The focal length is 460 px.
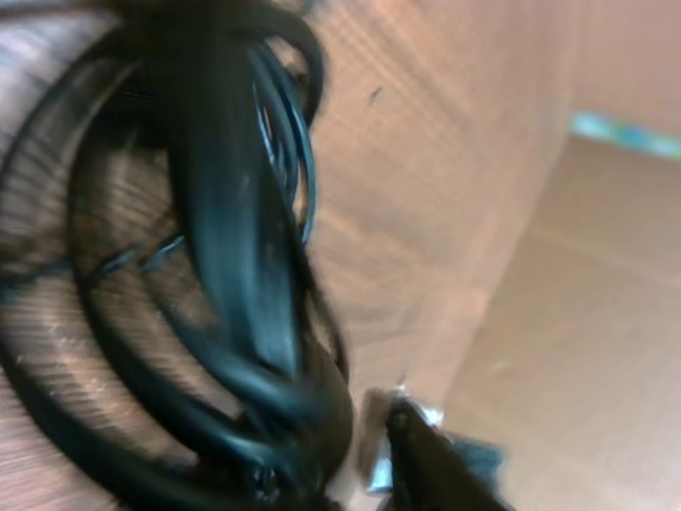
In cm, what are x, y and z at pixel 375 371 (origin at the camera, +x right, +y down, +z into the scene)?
(3.3, 11.0, 44.1)

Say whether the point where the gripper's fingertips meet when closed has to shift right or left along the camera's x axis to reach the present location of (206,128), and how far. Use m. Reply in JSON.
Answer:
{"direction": "left", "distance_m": 0.030}

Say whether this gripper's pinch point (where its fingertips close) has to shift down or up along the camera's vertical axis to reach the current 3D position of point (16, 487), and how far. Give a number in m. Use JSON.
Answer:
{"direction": "down", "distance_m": 0.043}

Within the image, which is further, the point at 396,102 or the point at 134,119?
the point at 396,102

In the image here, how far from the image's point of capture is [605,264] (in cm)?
84.6

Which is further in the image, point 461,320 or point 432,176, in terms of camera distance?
point 461,320

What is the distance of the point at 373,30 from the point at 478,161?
26.0 cm

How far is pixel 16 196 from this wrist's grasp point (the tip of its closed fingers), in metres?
0.096

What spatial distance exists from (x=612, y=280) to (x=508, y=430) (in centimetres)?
34.2

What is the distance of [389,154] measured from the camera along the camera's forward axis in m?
0.280

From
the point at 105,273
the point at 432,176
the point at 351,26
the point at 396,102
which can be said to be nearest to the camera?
the point at 105,273

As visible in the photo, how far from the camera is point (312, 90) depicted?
0.637 ft

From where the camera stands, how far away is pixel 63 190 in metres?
0.124

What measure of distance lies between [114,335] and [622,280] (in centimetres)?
89.7

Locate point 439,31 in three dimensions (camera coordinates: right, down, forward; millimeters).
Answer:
(58, -131, 270)

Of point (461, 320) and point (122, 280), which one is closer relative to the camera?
point (122, 280)

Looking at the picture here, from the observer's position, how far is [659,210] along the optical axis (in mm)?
822

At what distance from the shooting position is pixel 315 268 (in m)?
0.261

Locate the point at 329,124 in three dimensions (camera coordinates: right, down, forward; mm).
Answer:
(-5, -61, 216)

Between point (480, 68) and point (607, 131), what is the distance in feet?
2.156

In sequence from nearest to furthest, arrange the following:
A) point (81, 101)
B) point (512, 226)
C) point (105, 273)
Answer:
1. point (81, 101)
2. point (105, 273)
3. point (512, 226)

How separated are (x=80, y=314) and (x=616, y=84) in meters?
0.811

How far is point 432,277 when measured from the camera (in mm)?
476

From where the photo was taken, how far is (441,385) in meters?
0.820

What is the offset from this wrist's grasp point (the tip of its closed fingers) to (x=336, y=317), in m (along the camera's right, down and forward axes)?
(-0.001, 0.008, 0.219)

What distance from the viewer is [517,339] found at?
896mm

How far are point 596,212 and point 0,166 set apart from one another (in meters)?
0.941
